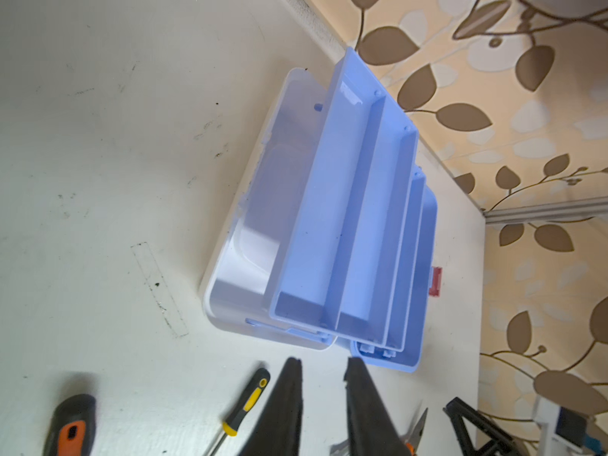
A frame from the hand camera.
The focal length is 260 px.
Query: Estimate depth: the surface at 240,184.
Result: 11.7 in
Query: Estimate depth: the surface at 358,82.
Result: 9.6 in
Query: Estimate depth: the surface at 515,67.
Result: 15.5 in
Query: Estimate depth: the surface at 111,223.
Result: 9.0 in
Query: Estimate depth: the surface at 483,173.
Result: 25.1 in
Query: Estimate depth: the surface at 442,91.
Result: 18.7 in
